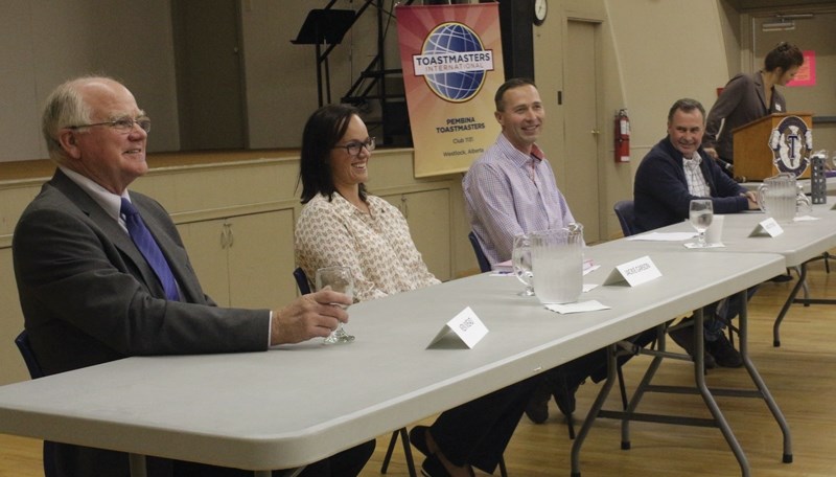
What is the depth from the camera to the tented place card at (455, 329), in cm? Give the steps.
Opposite edges: (427, 349), (473, 309)
True size parallel to the image plane ≈ 12.6 cm
Size in the image = √((473 - 427)² + (349 - 309)²) = 61 px
Focal length ≈ 1080 px
Depth = focal length × true size / size in the image = 1080 × 12.6 / 61 = 223.1 cm
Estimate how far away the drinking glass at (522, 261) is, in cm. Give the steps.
Opposite edges: (522, 234), (526, 295)
True size parallel to the image plane ≈ 16.2 cm
Size in the image = √((526 - 522)² + (295 - 234)²) = 61 px
Depth = focal length × true size / size in the image = 1080 × 16.2 / 61 = 286.8 cm
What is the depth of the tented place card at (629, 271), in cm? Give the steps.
Opposite edges: (603, 284), (657, 266)
True size parallel to the image plane ≈ 15.7 cm
Size in the image = √((657 - 603)² + (284 - 266)²) = 57 px
Depth = focal length × true size / size in the image = 1080 × 15.7 / 57 = 297.5 cm
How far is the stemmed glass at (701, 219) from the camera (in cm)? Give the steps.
Opposite edges: (701, 198), (701, 247)
True size parallel to the image plane ≈ 16.5 cm
Size in the image = 247 - 198 = 49 px
Depth = focal length × true size / size in the image = 1080 × 16.5 / 49 = 363.7 cm
